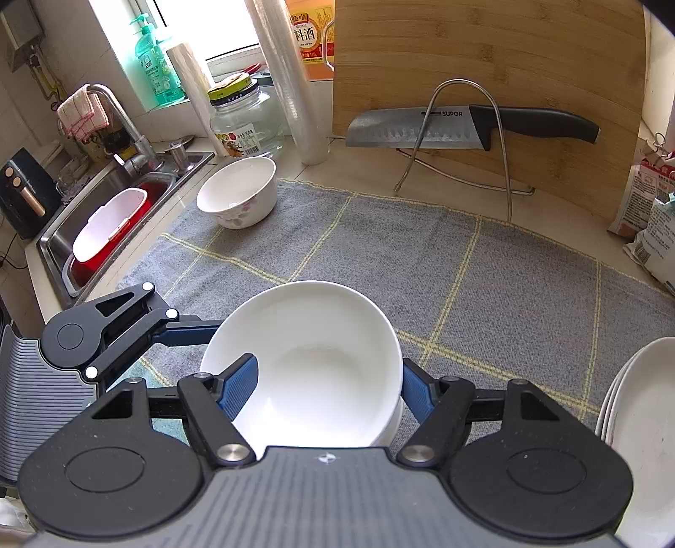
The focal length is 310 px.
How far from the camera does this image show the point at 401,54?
26.5cm

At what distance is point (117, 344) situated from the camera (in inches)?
5.69

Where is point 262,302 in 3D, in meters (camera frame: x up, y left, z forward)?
(-0.007, 0.034, 0.166)

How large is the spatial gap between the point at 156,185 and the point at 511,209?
0.671 metres

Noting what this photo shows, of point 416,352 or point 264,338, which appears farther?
point 416,352

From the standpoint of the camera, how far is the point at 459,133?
272mm

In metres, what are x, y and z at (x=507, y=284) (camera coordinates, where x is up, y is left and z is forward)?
(0.004, -0.170, 0.260)

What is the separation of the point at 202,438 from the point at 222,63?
0.803 meters

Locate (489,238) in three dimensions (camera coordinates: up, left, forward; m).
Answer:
(0.053, -0.170, 0.294)

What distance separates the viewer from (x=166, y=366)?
0.978ft

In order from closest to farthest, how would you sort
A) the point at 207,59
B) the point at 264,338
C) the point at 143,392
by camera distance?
the point at 143,392, the point at 264,338, the point at 207,59

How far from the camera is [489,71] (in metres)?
0.219

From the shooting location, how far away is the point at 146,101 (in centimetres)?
65.5

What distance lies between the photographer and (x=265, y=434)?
146 mm

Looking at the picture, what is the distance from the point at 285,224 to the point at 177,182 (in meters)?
0.315

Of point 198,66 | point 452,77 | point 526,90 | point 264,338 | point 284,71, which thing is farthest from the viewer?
point 198,66

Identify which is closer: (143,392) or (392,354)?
(143,392)

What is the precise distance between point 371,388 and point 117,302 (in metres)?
0.159

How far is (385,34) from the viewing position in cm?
26.1

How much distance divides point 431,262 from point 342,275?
9.0cm

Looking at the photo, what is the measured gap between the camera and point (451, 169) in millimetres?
363

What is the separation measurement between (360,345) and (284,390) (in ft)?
0.155
